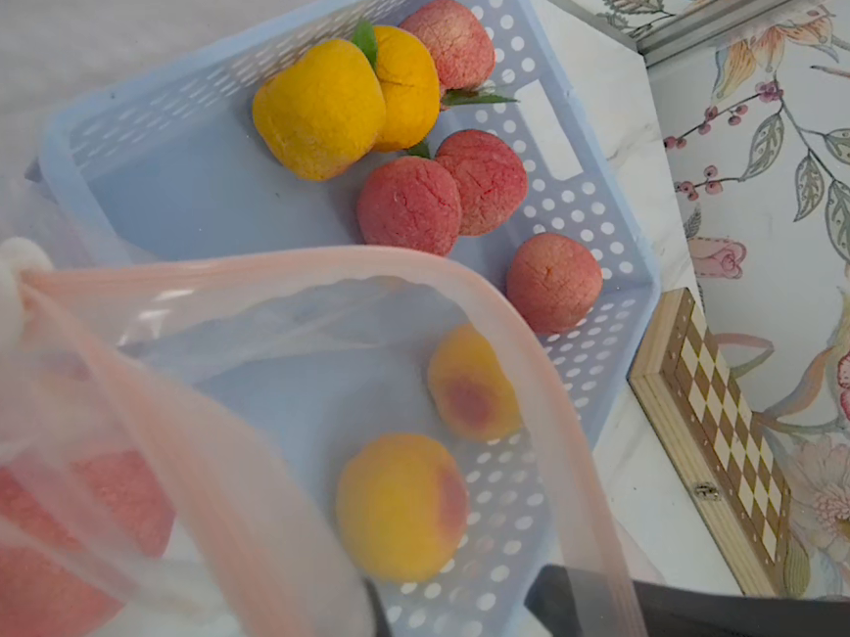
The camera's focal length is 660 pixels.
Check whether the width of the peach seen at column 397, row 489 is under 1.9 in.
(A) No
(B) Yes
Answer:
A
